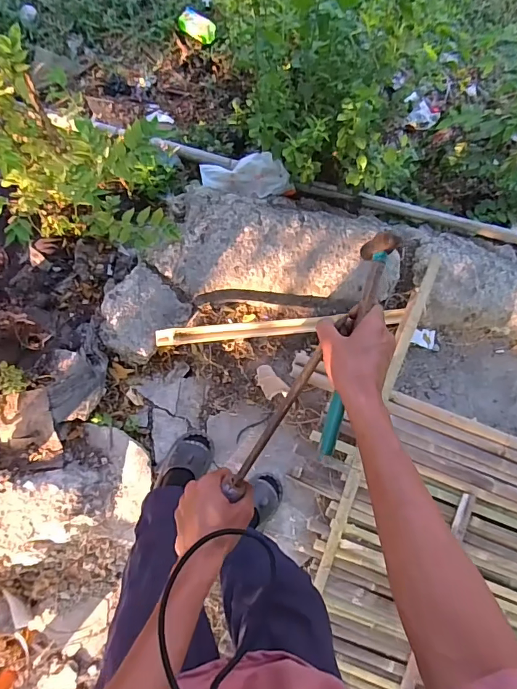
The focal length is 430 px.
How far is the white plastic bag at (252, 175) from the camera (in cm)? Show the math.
Opposite edges: (202, 185), (287, 171)
Physical size: about 33.7 cm
Apparent size = sqrt((287 - 202)^2 + (185 - 171)^2) = 86 px
Distance = focal length * physical size / apparent size = 430 * 33.7 / 86 = 168.5 cm
